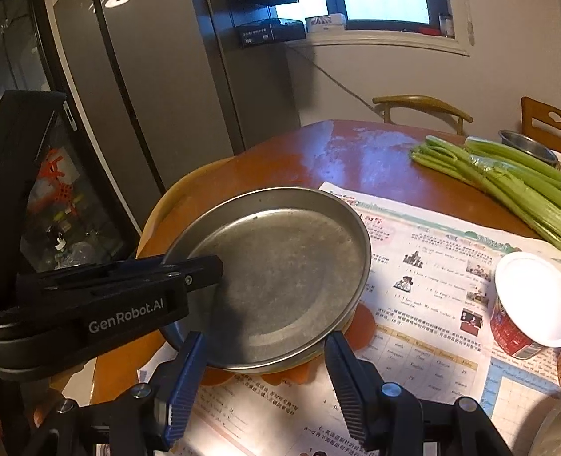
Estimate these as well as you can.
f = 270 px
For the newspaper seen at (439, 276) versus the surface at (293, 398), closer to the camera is the surface at (293, 398).
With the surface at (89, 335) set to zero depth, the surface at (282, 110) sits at 1199 millimeters.
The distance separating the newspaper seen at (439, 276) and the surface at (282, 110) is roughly 1197 millimeters.
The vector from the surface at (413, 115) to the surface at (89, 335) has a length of 1468 millimeters.
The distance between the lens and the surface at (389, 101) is 1169 millimeters.
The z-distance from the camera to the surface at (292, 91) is 1335 millimeters.
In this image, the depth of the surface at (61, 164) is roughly 1154 millimeters.
